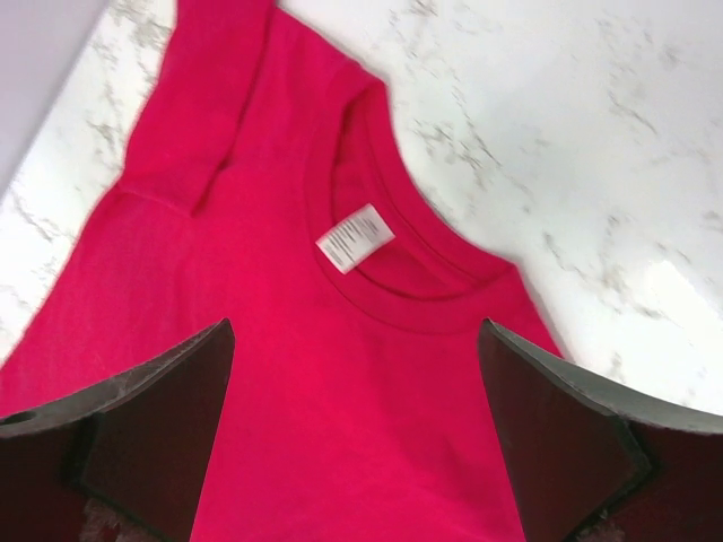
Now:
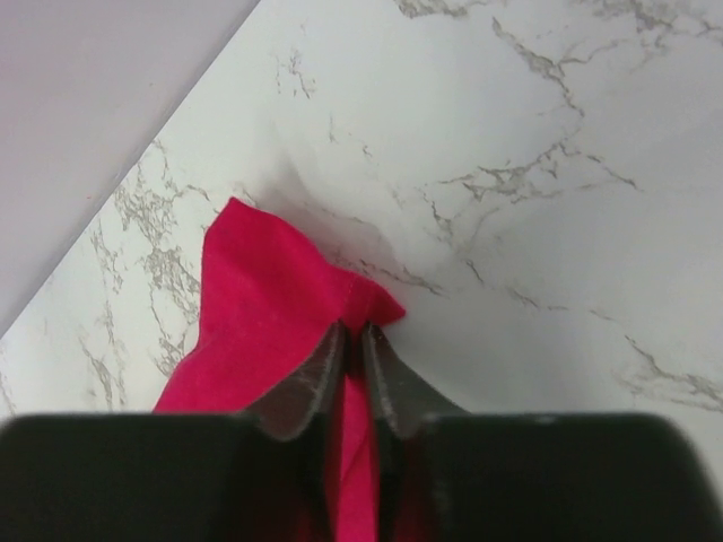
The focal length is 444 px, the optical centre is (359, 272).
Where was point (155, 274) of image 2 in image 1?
[139, 40]
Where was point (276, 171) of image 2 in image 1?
out of view
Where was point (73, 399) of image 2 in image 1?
[84, 168]
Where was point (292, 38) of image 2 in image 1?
out of view
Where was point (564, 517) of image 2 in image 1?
on the gripper
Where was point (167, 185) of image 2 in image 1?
out of view
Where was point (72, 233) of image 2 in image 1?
[78, 47]
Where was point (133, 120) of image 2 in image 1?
out of view
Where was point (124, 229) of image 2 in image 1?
[116, 25]
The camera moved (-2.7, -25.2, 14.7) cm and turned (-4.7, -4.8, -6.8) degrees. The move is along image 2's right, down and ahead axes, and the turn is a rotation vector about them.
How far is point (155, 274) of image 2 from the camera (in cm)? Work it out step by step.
In image 1: (139, 40)
Lens distortion: small
Without the rotation = (139, 40) rotated by (4.7, 4.8, 6.8) degrees = (205, -22)
Disparity in y = -22 - 274 = -296 px
Pixels from centre = -22 - 272 = -294 px
Depth = (focal length · move down - pixels from centre · move ahead) / disparity = (444 · (-25.2) - (-294) · 14.7) / (-296) = (-11188.8 - (-4321.8)) / (-296) = -6867 / (-296) = 23.2 cm
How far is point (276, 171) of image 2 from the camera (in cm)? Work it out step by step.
In image 1: out of view, so can't triangulate
Depth ≈ 17.4 cm
